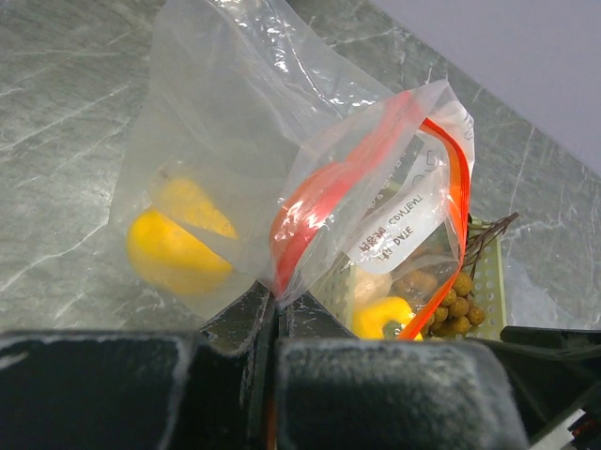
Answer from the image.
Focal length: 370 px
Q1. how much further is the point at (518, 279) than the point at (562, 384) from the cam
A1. Just about 0.360 m.

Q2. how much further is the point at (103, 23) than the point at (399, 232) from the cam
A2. Just about 0.211 m.

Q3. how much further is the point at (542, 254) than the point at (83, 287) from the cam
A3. Just about 0.309 m.

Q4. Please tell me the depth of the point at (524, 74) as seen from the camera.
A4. 0.659 m, roughly.

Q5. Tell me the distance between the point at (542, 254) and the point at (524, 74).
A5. About 0.326 m.

